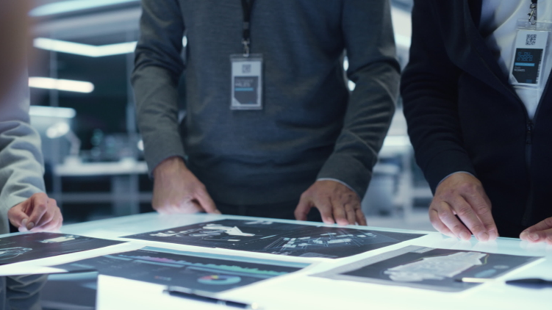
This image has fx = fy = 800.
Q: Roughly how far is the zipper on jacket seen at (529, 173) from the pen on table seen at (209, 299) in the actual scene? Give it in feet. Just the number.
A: 2.3
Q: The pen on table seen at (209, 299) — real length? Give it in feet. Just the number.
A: 0.4
